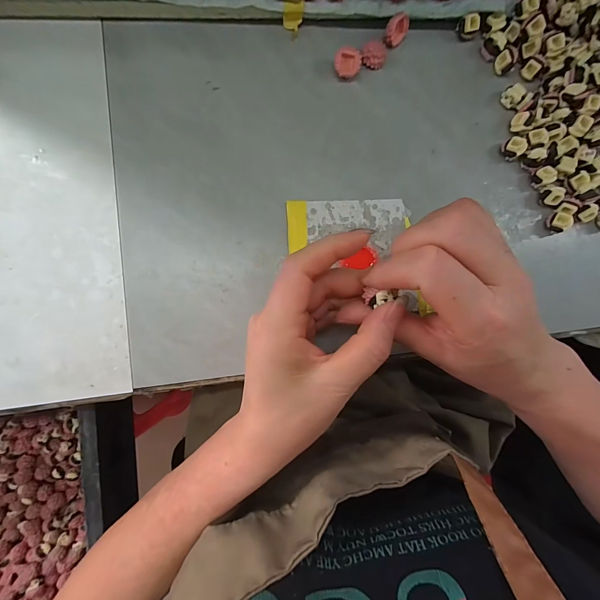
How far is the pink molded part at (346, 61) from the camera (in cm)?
23.8
